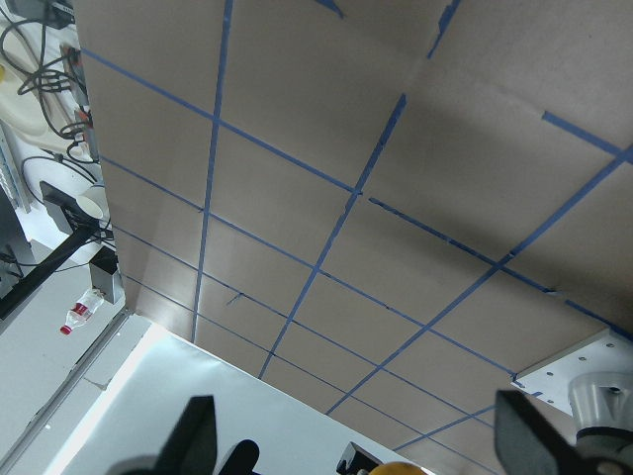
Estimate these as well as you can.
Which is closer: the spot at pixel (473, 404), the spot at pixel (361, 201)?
The spot at pixel (361, 201).
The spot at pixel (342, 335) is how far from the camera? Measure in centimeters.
103.9 cm.
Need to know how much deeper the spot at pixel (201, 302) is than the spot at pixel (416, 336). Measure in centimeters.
28.3 cm.
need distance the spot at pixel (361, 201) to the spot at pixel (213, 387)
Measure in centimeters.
192.0 cm.
